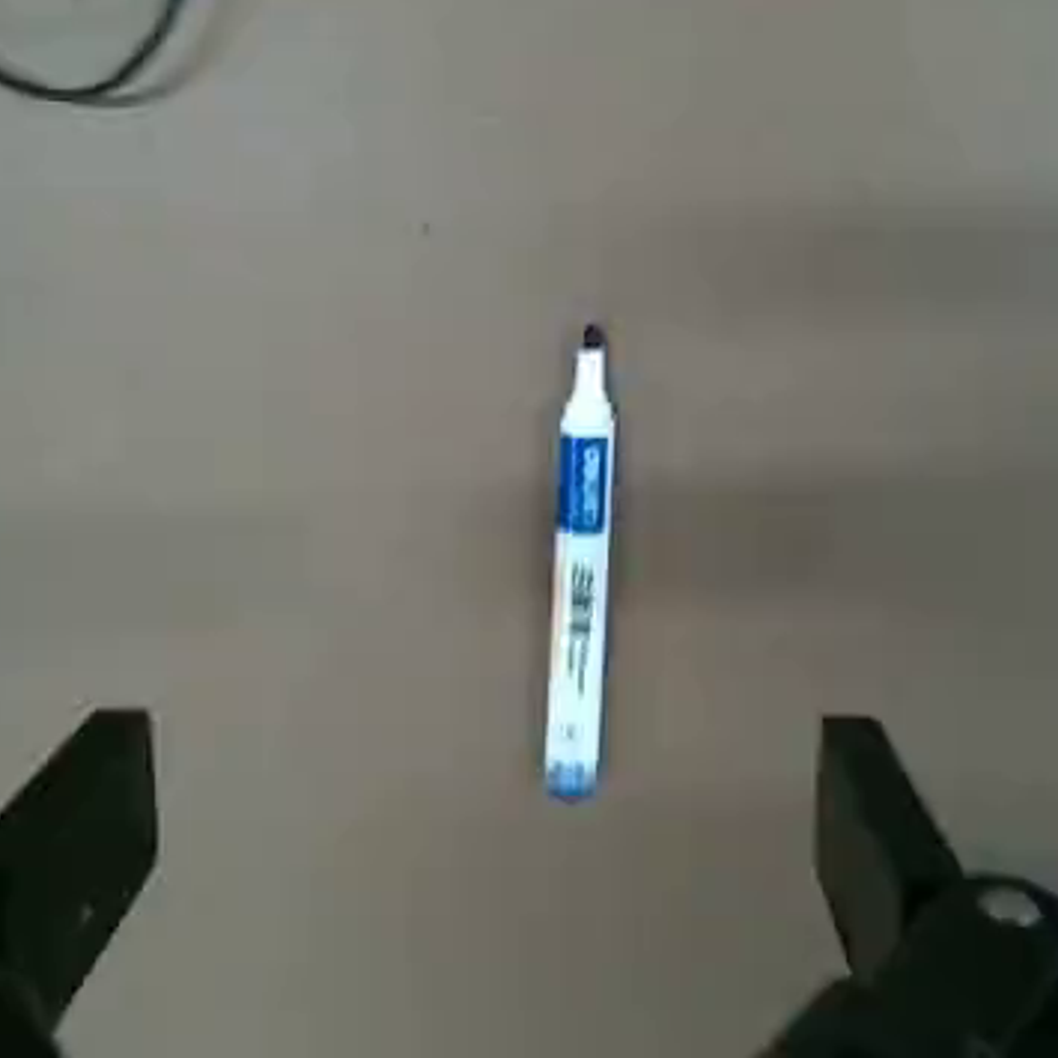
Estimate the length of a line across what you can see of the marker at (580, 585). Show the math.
True size ≈ 13.5 cm
Edges: (570, 800), (594, 327)
Apparent size = √((594 − 570)² + (800 − 327)²) = 474 px
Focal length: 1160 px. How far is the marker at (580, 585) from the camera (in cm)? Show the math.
Depth = focal length × true size ÷ apparent size = 1160 × 13.5 ÷ 474 = 33.0 cm
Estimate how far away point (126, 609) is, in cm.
34.0
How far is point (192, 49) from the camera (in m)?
0.319
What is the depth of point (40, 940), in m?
0.110
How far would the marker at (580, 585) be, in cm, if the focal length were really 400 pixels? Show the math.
Depth = focal length × true size ÷ apparent size = 400 × 13.5 ÷ 474 = 11.4 cm
